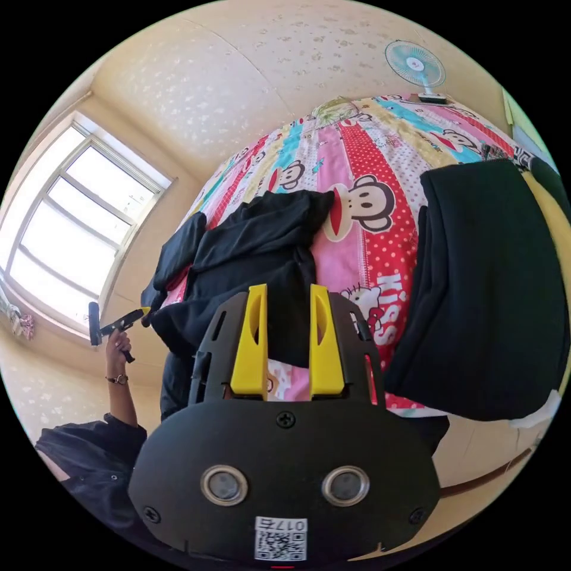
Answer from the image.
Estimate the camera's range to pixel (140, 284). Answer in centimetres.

Around 153.4 centimetres.

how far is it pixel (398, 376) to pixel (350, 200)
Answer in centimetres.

Around 45.4 centimetres.

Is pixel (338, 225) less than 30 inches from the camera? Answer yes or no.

Yes.

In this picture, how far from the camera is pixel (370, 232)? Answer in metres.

Around 0.351 metres.

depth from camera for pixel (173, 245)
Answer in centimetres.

Around 87.3 centimetres.

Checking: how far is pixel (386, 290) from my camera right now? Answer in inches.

Around 11.0 inches.

